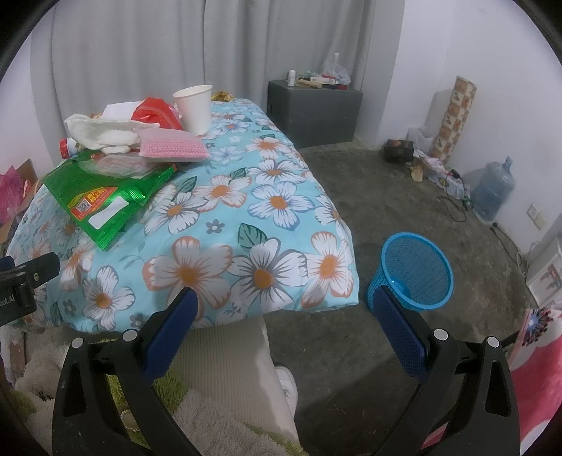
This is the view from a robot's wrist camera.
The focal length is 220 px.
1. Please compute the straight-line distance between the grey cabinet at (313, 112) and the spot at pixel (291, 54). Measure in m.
approximately 0.482 m
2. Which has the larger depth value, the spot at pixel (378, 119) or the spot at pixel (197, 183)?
the spot at pixel (378, 119)
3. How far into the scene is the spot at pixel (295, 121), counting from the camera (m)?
approximately 1.187 m
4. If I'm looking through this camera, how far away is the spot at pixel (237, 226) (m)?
approximately 0.201 m
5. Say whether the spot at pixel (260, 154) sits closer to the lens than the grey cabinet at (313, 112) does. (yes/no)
yes
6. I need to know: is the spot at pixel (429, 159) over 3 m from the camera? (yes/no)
no
